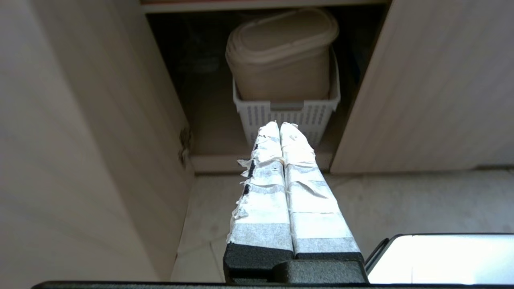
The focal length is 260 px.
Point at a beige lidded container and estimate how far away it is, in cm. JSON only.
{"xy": [281, 56], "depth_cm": 54.2}
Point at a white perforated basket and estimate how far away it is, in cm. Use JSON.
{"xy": [287, 114], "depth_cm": 65.4}
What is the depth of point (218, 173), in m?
0.830
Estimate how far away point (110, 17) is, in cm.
37.8
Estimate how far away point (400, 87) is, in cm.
48.4
